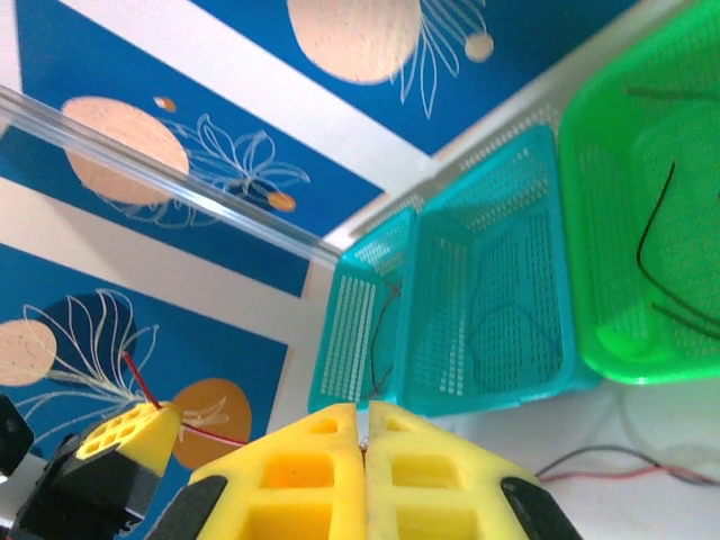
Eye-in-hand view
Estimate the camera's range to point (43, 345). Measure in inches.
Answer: approximately 27.8 inches
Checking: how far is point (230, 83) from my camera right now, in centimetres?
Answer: approximately 66.7 centimetres
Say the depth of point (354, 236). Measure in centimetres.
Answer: approximately 98.9 centimetres
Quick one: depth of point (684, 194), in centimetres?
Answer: approximately 47.0 centimetres
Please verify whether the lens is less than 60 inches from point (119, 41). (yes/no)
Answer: yes
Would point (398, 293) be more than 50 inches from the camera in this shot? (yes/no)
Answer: no
